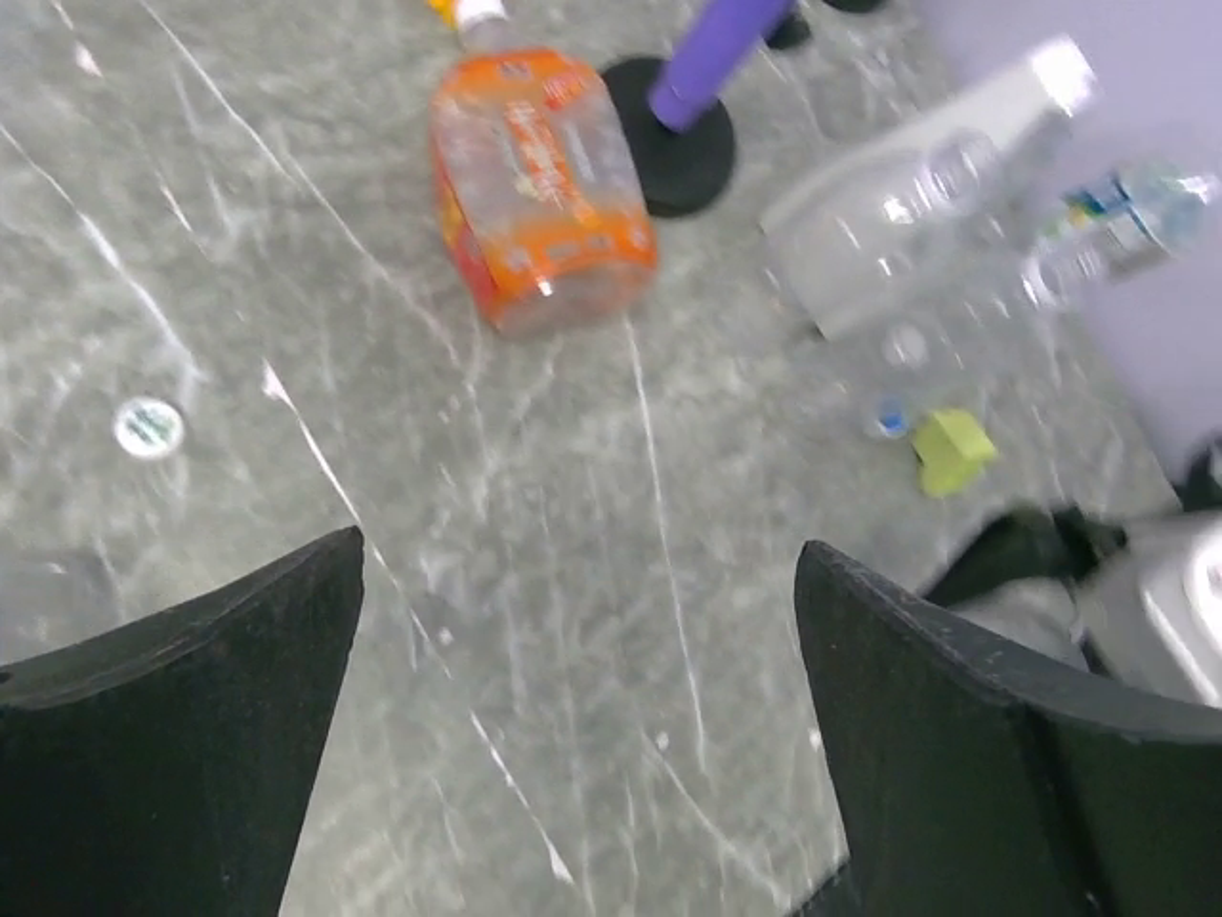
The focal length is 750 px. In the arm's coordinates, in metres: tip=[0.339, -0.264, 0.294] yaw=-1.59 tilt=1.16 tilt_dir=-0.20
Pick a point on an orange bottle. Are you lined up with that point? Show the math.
Orange bottle: pixel (545, 220)
Going straight down, the gripper lands at: (408, 609)
Offset right in the picture ≈ 0.045 m
Offset up in the picture ≈ 0.196 m
Picture right, in the arm's axes = (cos(yaw), sin(yaw)) = (cos(-1.59), sin(-1.59)) = (-0.019, -1.000)
Picture up, in the arm's axes = (-sin(yaw), cos(yaw)) = (1.000, -0.019)
Move = offset right × picture right + offset up × picture up = 0.045 × (-0.019, -1.000) + 0.196 × (1.000, -0.019) = (0.195, -0.049) m
Target = tip + move = (0.339, -0.264) + (0.195, -0.049) = (0.534, -0.313) m
Length of the move = √(0.195² + (-0.049)²) = 0.201 m
Lined up (within 0.02 m)? 0.201 ≥ 0.02, so no
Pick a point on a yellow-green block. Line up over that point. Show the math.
Yellow-green block: pixel (951, 444)
Going straight down, the gripper lands at: (408, 609)
Offset right in the picture ≈ 0.349 m
Offset up in the picture ≈ 0.120 m
Picture right, in the arm's axes = (cos(yaw), sin(yaw)) = (cos(-1.59), sin(-1.59)) = (-0.019, -1.000)
Picture up, in the arm's axes = (-sin(yaw), cos(yaw)) = (1.000, -0.019)
Move = offset right × picture right + offset up × picture up = 0.349 × (-0.019, -1.000) + 0.120 × (1.000, -0.019) = (0.113, -0.351) m
Target = tip + move = (0.339, -0.264) + (0.113, -0.351) = (0.452, -0.615) m
Length of the move = √(0.113² + (-0.351)²) = 0.369 m
Lined up already (within 0.02 m)? 0.369 ≥ 0.02, so no
